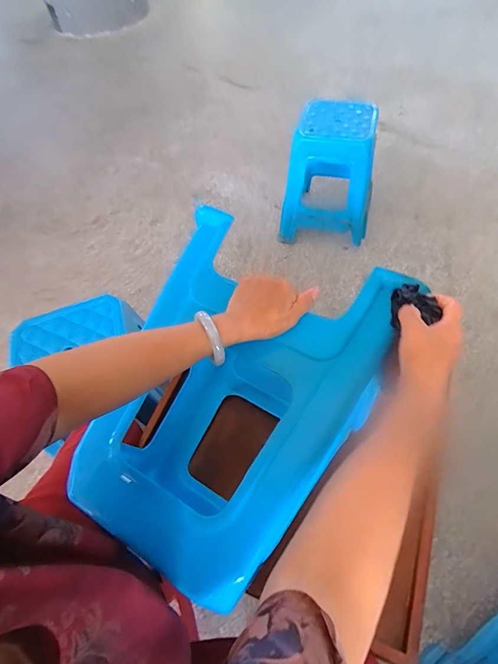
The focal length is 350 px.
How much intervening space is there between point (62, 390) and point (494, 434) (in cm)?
121.9

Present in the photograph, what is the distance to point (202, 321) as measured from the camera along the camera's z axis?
42.1 cm

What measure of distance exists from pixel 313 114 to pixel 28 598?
1.58 m

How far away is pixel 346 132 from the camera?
4.174 feet

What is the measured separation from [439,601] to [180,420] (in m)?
0.78

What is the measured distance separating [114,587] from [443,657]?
823mm

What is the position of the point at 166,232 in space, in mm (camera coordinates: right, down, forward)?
(-410, -492, 1725)

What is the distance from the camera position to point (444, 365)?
37.1cm

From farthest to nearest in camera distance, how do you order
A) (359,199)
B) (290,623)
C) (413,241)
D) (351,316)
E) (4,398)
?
(413,241), (359,199), (351,316), (4,398), (290,623)

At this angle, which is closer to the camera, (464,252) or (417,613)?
(417,613)

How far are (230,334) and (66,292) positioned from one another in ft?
4.76

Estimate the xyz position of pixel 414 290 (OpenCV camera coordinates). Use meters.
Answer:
(0.205, -0.052, 0.433)

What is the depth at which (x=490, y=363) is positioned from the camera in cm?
121.3

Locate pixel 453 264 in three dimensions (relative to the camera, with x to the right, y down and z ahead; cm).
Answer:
(86.1, -28.5, 146.9)

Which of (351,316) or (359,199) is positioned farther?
(359,199)

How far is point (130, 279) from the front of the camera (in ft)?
5.26

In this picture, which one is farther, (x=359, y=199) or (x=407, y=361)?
(x=359, y=199)

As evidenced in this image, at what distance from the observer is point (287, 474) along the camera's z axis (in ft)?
1.34

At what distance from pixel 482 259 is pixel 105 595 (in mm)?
1662

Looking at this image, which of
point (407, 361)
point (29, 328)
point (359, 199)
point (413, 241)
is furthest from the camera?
point (413, 241)

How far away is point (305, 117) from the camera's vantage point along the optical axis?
1.38m

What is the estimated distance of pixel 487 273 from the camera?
141.6cm

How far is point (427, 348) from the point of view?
38.6 cm
